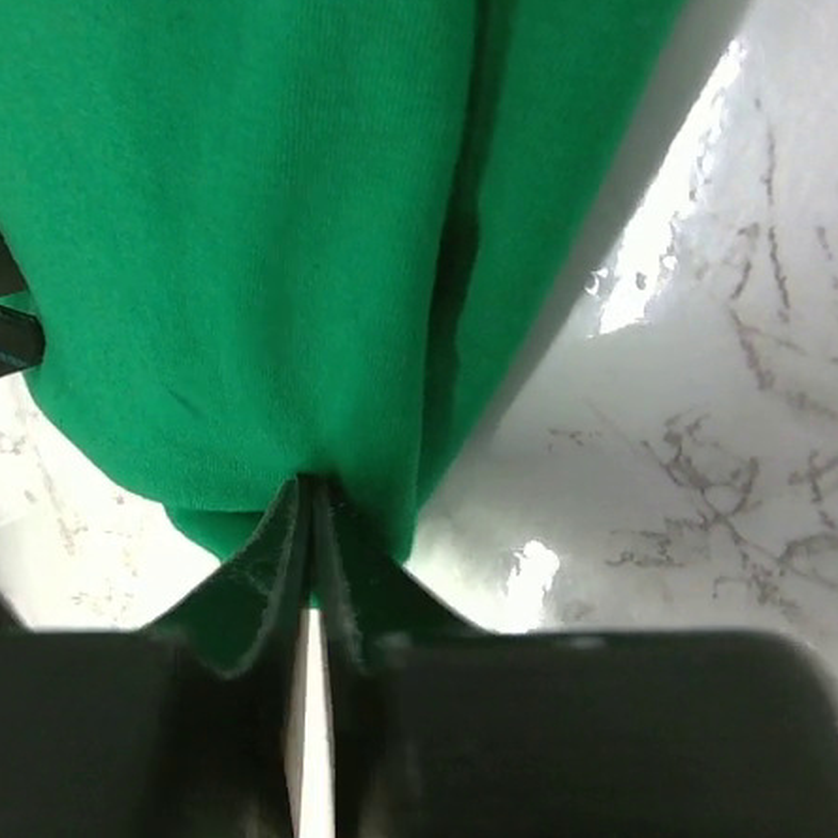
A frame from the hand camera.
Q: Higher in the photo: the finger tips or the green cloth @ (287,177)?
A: In the photo, the green cloth @ (287,177) appears higher than the finger tips.
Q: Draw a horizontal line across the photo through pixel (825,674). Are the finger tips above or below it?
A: In the photo, the finger tips are above pixel (825,674).
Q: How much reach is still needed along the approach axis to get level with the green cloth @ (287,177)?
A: It's 0.021 m.
